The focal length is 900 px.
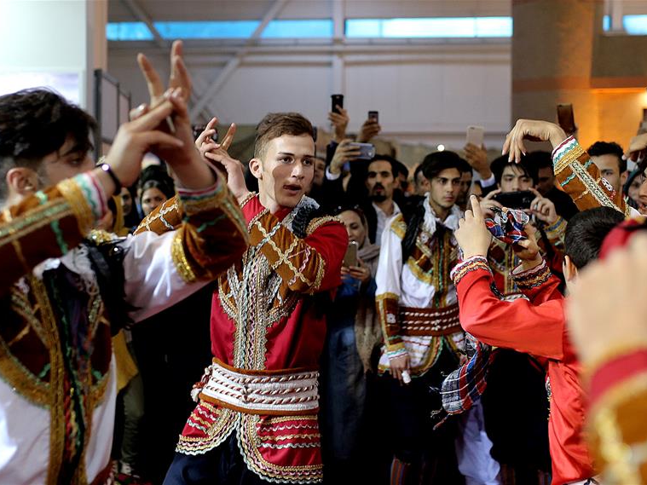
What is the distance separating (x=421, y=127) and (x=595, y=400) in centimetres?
1380

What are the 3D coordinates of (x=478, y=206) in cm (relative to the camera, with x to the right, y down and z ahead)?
(45, -10, 258)

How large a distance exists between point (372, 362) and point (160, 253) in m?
2.65

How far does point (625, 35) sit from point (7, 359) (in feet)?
29.5

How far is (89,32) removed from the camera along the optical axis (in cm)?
702

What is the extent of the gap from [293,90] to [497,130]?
338 cm

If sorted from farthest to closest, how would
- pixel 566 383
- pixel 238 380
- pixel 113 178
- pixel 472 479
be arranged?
pixel 472 479
pixel 238 380
pixel 566 383
pixel 113 178

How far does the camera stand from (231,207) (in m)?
1.75

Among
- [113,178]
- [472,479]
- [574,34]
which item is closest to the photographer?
[113,178]

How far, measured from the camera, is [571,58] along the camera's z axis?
9.06 metres

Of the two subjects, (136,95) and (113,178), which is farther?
(136,95)

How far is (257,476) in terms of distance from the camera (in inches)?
105

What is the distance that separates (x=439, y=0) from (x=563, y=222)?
11216 millimetres

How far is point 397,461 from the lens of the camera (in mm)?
4281

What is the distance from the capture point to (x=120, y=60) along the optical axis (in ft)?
48.9

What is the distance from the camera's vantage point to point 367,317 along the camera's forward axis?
4.46 metres

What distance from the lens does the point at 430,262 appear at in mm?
4132

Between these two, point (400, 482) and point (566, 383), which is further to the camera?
point (400, 482)

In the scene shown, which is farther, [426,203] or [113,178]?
[426,203]

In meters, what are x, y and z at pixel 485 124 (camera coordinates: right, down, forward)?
(2.62, -1.92, 14.54)

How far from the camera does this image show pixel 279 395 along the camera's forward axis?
9.08ft

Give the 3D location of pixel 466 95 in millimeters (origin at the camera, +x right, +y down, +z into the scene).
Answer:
(2320, -2375, 14575)

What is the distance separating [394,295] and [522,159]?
1.44m
